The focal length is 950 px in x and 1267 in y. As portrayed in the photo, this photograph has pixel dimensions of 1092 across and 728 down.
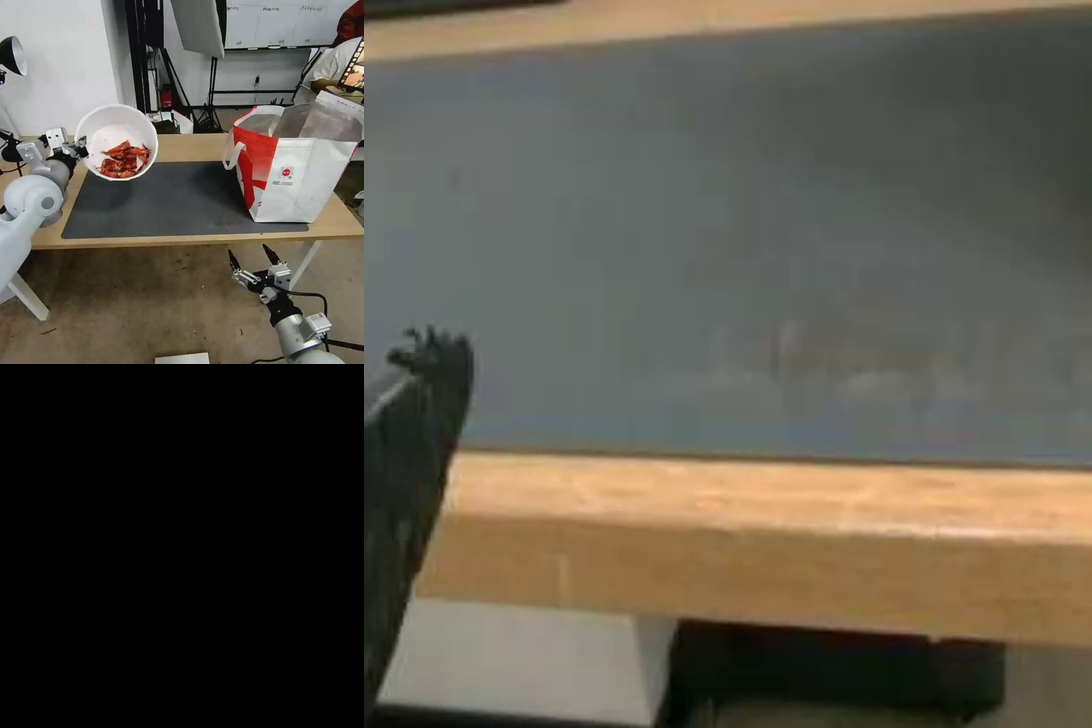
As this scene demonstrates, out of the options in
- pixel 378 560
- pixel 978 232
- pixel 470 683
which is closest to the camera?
pixel 378 560

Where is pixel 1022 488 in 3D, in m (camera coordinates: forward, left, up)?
(0.237, -0.075, -0.024)

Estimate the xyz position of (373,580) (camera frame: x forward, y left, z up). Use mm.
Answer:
(101, 37, -17)

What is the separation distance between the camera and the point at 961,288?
31.1 cm

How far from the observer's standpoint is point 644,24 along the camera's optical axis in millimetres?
675

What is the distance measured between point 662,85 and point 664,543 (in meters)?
0.33

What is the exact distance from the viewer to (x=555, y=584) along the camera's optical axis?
0.902 ft

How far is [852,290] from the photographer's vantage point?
0.32 metres

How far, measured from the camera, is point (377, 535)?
0.10 metres

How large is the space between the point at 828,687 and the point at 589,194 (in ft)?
3.09

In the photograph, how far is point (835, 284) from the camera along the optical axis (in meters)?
0.33

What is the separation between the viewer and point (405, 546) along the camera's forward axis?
10.9cm

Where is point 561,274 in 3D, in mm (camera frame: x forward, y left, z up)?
(366, 63, 25)

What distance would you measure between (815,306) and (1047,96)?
18.5 centimetres

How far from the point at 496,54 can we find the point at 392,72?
0.229 ft

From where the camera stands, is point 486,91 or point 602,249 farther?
point 486,91

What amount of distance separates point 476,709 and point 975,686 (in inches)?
26.67

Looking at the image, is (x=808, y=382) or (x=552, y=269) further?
(x=552, y=269)

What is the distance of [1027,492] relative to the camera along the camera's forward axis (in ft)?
0.77

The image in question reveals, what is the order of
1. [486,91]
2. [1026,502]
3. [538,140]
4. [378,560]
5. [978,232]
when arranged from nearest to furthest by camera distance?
[378,560], [1026,502], [978,232], [538,140], [486,91]

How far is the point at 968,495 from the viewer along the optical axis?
0.783 ft

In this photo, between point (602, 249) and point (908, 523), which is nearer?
point (908, 523)

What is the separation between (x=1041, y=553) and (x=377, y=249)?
301 mm
